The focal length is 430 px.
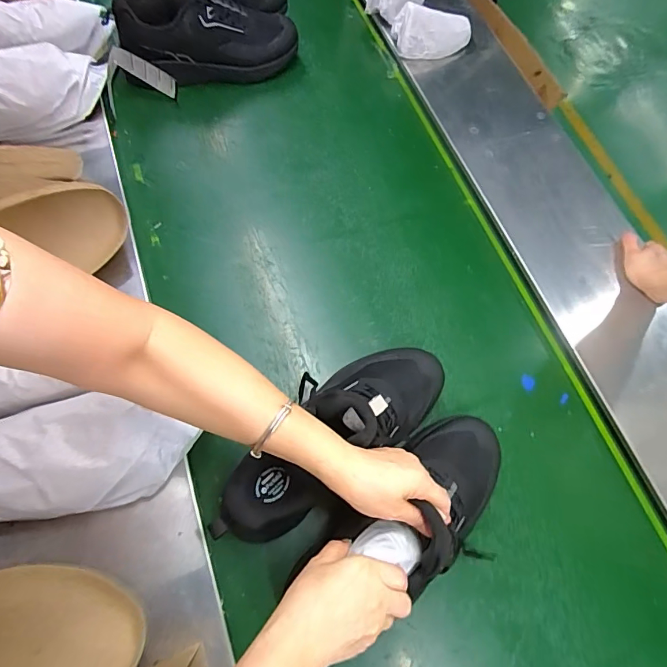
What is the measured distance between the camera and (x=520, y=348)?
65.0 cm

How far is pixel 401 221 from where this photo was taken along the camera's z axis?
0.721 m

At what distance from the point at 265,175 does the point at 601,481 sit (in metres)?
0.701

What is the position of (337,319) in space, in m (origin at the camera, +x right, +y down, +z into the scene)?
(0.007, -0.022, 0.648)

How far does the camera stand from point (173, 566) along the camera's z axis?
0.500 m

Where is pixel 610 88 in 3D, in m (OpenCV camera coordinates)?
(1.341, -1.186, 1.956)

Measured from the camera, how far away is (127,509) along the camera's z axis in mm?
524

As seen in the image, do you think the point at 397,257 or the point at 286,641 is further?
the point at 397,257

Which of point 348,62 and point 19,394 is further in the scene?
point 348,62

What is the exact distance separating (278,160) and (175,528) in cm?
59.1

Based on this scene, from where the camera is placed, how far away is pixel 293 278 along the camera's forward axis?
666 mm

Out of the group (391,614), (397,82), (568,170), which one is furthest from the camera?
(397,82)

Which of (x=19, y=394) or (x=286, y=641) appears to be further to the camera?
(x=19, y=394)

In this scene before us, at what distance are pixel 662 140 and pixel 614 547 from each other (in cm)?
221.7

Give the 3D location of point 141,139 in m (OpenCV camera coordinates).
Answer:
(-0.334, -0.338, 0.730)

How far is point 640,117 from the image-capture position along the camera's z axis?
194.5 centimetres

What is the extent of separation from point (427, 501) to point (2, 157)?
66.1 centimetres

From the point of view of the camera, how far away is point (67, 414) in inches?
17.27

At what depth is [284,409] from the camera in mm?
386

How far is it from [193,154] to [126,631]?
26.80 inches

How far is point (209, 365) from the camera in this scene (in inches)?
14.32

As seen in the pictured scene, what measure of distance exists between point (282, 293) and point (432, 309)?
0.778 feet

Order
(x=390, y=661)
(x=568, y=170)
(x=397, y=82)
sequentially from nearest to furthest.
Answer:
(x=390, y=661) < (x=568, y=170) < (x=397, y=82)
